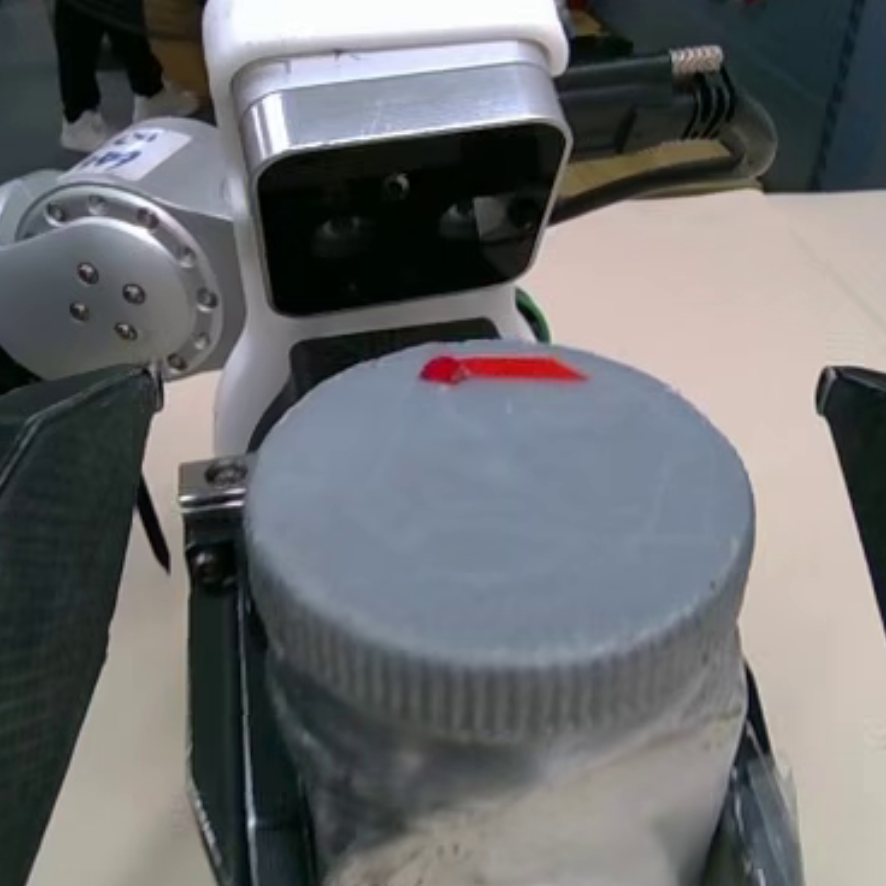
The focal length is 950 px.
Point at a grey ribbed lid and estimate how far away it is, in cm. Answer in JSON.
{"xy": [492, 559], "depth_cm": 7.0}
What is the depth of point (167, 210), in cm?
22.3
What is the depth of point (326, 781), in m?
0.076
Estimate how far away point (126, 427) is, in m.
0.086
